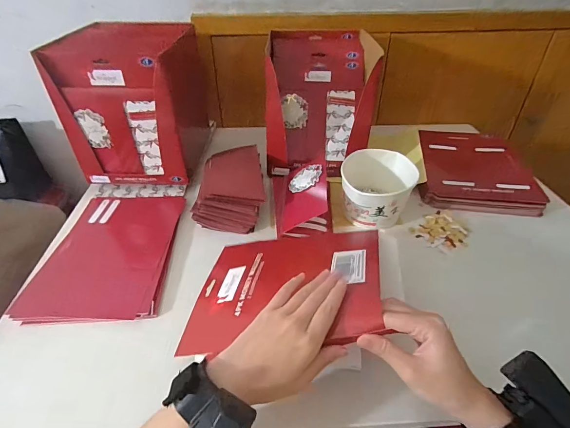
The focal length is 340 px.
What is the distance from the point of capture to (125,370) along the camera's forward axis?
18.84 inches

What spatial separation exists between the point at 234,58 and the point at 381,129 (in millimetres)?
418

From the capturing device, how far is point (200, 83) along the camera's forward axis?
760mm

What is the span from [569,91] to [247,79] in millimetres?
1144

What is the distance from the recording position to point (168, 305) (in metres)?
0.47

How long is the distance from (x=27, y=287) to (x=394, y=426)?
20.39 inches

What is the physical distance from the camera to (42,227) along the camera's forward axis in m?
0.77

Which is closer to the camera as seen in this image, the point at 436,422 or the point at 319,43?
the point at 436,422

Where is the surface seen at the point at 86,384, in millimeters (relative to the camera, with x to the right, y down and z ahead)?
(-265, 227, 451)

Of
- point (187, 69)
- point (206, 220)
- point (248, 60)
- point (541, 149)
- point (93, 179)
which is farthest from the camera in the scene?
point (541, 149)

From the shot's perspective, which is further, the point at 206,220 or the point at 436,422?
the point at 206,220

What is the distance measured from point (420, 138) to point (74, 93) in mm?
688

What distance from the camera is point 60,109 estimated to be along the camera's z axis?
0.57 meters

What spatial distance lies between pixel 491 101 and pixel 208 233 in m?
0.84

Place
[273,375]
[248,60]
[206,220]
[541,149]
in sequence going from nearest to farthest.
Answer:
[273,375]
[206,220]
[248,60]
[541,149]

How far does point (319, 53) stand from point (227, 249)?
1.564ft

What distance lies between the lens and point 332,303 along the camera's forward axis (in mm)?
324

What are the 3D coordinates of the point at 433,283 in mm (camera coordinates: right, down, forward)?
(224, 104, 508)

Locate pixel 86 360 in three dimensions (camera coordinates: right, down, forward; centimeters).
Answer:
(-26.8, 19.8, 45.8)

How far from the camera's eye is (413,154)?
0.72m

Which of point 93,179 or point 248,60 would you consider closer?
point 93,179

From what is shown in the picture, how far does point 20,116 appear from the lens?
36.20 inches

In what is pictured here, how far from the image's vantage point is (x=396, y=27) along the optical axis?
78.1 centimetres
